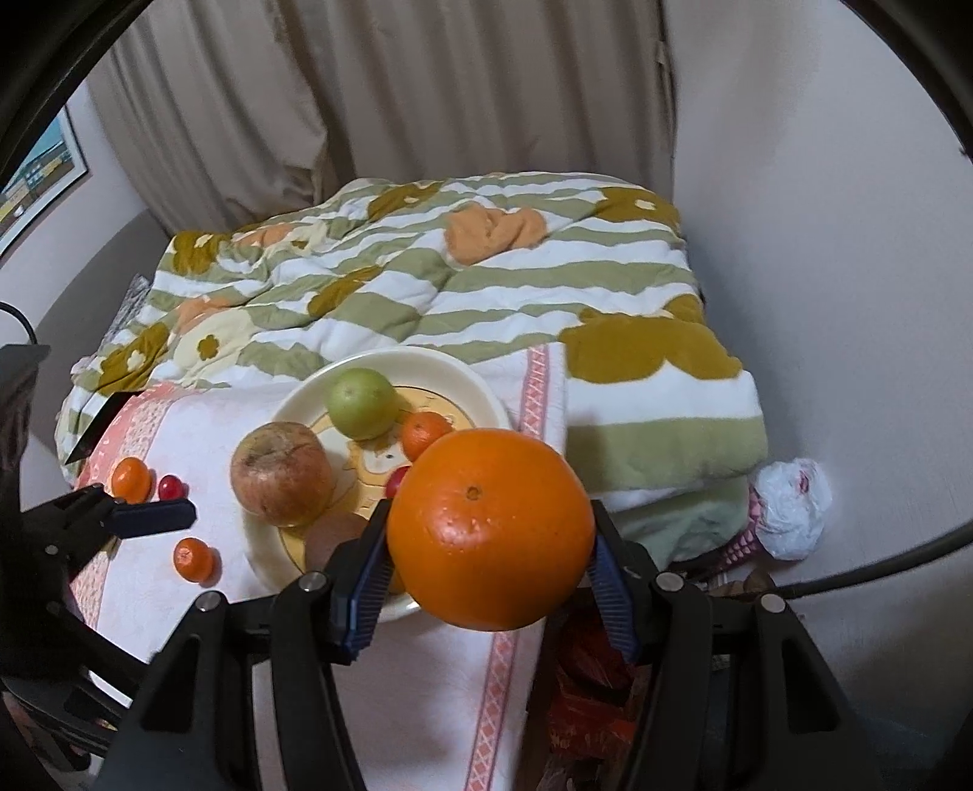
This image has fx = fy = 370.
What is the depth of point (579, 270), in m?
0.639
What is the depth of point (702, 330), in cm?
39.4
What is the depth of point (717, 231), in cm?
70.2
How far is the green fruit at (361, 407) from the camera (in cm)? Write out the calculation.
Real size ≈ 4.9 cm
Opposite edges: (349, 437), (377, 371)
Size in pixels = √((377 − 349)² + (437 − 371)²) = 72 px
Distance from the camera = focal length × real size / size in pixels = 370 × 4.9 / 72 = 25.2 cm
